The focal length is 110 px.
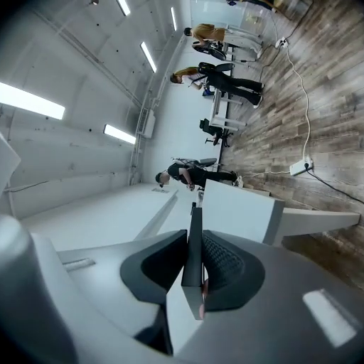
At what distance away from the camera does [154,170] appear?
412.8 centimetres

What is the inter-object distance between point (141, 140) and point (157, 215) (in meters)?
3.051

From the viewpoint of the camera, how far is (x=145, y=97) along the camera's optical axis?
2.989 meters

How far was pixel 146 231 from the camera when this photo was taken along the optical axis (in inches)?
60.38

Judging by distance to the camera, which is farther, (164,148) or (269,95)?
(164,148)

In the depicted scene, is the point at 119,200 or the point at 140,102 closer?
the point at 119,200

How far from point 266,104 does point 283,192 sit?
4.228 ft

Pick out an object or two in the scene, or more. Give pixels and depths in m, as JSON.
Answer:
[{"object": "table", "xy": [106, 217], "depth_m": 1.519}]

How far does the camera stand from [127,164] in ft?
11.620

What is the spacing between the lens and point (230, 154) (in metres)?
2.580

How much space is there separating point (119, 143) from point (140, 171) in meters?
1.369

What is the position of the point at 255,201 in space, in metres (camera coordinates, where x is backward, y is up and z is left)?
(-0.166, -0.035, -0.132)

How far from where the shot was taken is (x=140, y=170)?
4099 millimetres

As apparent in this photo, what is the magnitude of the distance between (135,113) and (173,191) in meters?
2.999

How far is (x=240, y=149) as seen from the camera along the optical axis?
1958mm

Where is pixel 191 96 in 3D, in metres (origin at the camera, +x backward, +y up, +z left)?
(-3.587, 3.374, -0.286)

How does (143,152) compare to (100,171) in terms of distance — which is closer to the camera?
(100,171)

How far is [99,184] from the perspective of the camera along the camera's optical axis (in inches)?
93.46
